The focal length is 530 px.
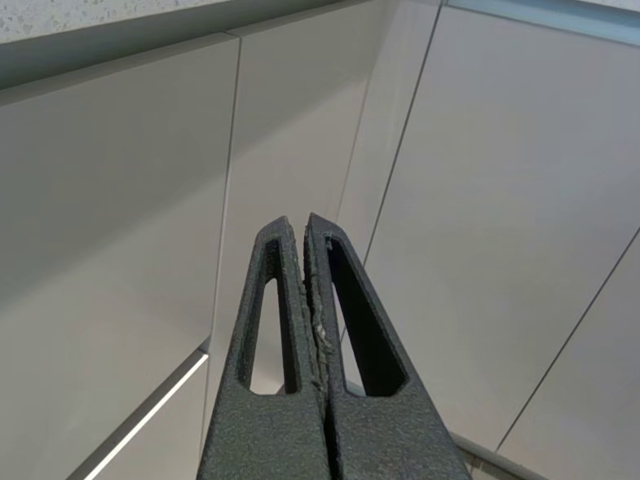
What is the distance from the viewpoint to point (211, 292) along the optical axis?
0.517 metres

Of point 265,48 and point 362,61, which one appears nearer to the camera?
point 265,48

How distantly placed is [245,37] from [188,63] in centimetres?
7.3

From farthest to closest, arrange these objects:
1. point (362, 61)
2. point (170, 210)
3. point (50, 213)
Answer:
1. point (362, 61)
2. point (170, 210)
3. point (50, 213)

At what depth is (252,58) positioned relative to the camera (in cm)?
42.3

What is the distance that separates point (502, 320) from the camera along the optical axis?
0.848 meters

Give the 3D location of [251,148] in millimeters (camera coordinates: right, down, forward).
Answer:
(-64, -83, 480)

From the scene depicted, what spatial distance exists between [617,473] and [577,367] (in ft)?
0.683

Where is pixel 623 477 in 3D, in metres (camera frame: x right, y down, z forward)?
(0.474, 0.376, 0.887)

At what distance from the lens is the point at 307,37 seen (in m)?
0.502

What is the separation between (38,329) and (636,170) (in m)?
0.678

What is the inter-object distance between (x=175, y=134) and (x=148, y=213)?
2.31 inches

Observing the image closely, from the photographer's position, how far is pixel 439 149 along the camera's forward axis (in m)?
0.756

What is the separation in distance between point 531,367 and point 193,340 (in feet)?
1.908

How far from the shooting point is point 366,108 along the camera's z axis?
2.515 feet

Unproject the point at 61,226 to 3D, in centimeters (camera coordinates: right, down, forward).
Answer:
(-14.7, -0.8, 28.3)

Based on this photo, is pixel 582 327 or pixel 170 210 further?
pixel 582 327

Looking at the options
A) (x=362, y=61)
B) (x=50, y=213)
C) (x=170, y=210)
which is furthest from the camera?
(x=362, y=61)

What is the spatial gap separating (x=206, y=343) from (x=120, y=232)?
0.254 meters

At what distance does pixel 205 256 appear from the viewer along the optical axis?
477 mm

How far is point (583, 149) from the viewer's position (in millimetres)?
692

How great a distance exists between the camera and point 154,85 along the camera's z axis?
1.044ft

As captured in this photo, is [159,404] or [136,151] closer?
[136,151]
